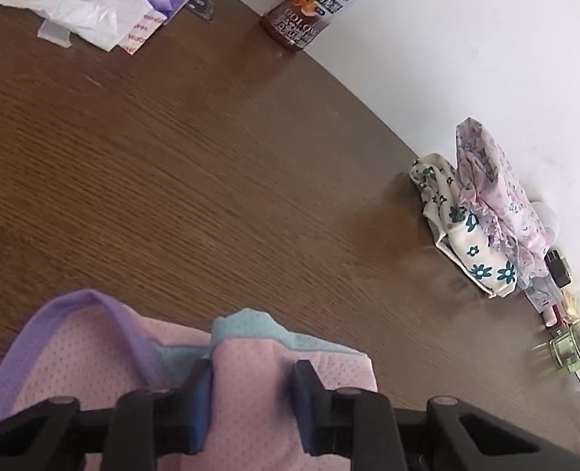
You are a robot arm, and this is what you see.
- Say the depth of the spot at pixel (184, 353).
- 6.4 inches
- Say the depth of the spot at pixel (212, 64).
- 13.1 inches
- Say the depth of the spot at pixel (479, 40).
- 20.9 inches
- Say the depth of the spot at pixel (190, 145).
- 10.0 inches
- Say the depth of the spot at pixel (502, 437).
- 3.0 inches
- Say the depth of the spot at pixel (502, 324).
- 21.4 inches
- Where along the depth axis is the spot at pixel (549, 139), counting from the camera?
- 24.8 inches
